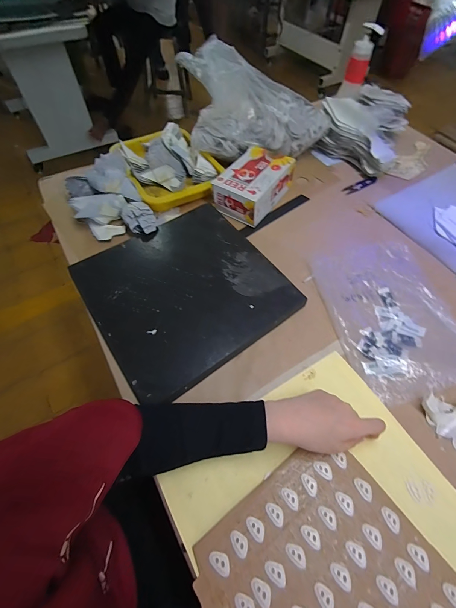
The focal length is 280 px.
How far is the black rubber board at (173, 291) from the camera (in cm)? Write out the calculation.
Edges: (114, 361), (279, 270)
Physical span: about 32.9 cm
Span in pixels = sqrt((279 - 114)^2 + (361 - 270)^2) = 188 px
Depth = focal length * physical span / span in pixels = 280 * 32.9 / 188 = 49.0 cm
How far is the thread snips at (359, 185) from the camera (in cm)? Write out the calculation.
Edges: (344, 192), (376, 177)
Physical span: about 8.5 cm
Span in pixels = sqrt((376 - 344)^2 + (192 - 177)^2) = 35 px
Depth = focal length * physical span / span in pixels = 280 * 8.5 / 35 = 68.0 cm
